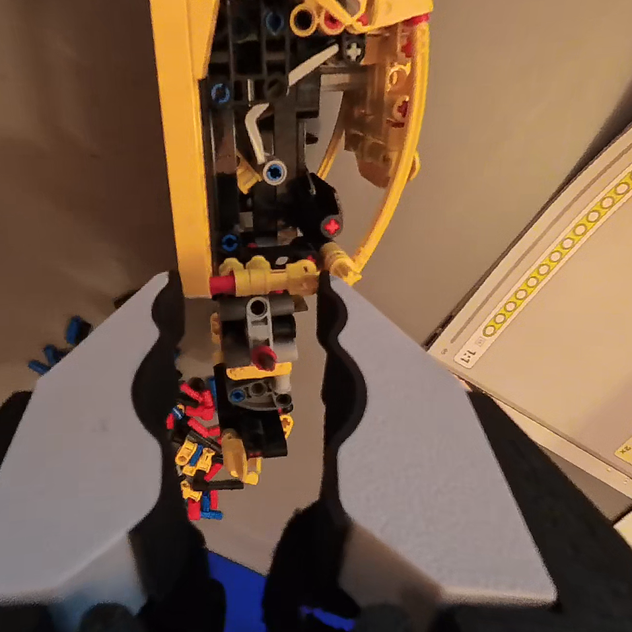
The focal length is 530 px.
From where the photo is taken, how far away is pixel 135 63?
0.225 metres

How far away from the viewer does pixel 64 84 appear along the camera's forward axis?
224 mm

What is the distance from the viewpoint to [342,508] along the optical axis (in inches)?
2.85

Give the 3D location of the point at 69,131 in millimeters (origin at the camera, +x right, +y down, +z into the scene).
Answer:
(-113, -83, 232)

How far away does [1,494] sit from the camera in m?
0.069

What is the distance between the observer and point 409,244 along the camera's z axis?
276mm

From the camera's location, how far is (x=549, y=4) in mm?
239

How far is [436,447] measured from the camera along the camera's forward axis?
0.084 meters

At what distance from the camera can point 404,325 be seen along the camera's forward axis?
0.296 m

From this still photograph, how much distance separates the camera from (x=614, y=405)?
33.2 cm
